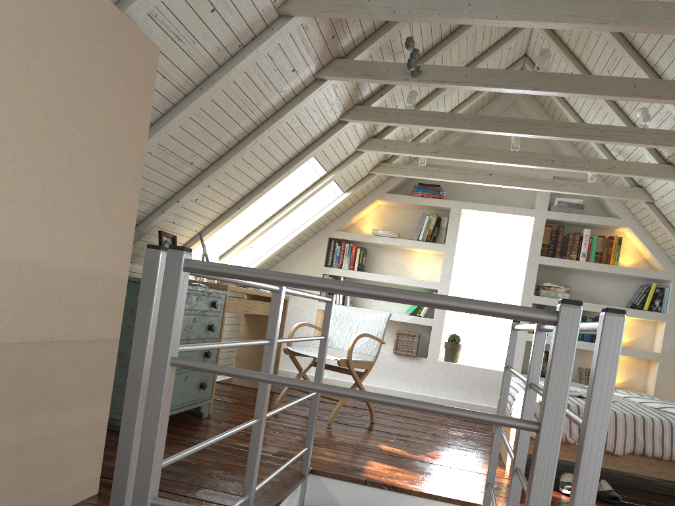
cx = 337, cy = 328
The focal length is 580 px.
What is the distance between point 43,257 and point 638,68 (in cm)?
316

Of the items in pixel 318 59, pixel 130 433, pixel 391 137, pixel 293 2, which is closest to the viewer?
pixel 130 433

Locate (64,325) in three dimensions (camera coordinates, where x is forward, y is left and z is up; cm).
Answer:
(171, 80, 1)

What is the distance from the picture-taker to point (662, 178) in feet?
11.9

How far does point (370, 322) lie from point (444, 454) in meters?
1.18

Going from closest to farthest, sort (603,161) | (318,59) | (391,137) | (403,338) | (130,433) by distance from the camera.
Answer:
(130,433)
(318,59)
(603,161)
(391,137)
(403,338)

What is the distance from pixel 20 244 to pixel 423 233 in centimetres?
393

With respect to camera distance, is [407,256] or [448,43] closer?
[448,43]

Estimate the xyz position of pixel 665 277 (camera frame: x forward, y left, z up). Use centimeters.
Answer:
(466, -264, 41)

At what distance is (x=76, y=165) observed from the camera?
1646mm

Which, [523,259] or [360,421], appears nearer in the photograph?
[360,421]

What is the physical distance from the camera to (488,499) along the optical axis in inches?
96.2

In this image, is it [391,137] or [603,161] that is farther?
[391,137]

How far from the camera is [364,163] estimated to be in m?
4.38

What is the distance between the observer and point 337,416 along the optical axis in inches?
164

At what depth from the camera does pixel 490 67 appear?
13.8ft

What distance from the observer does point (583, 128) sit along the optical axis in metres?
3.16

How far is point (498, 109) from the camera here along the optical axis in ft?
16.2

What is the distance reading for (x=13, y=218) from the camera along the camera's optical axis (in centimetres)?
145

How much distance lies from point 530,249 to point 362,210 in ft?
4.86

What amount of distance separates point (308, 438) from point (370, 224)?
3.13 m

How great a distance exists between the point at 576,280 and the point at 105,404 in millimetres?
4201

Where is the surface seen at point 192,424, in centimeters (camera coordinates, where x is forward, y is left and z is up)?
(325, 81, -54)
